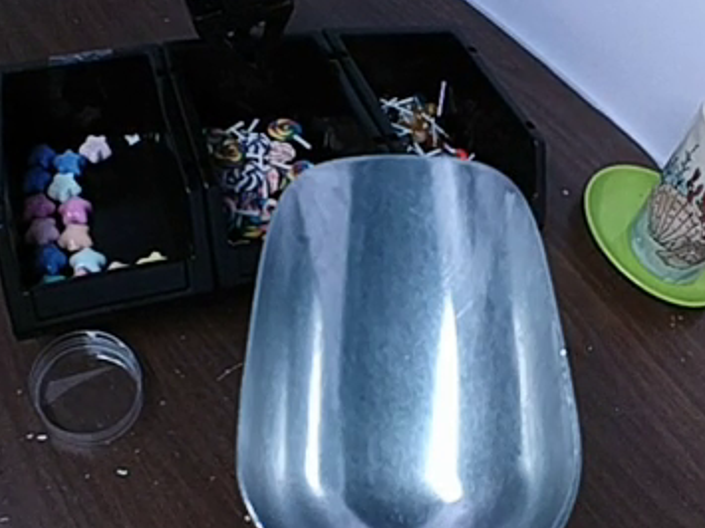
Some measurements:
The distance between the lens and the spot at [122, 161] is 45.6 cm.
Along the depth axis, the spot at [559, 300] lies beyond the spot at [485, 475] by 36.2 cm.
The distance from the spot at [559, 300] to the spot at [485, 475] is 38.4 cm.
The scene depth at the spot at [590, 261] is 51.1 cm.
The photo places the spot at [352, 415] at a depth of 12.5 cm.
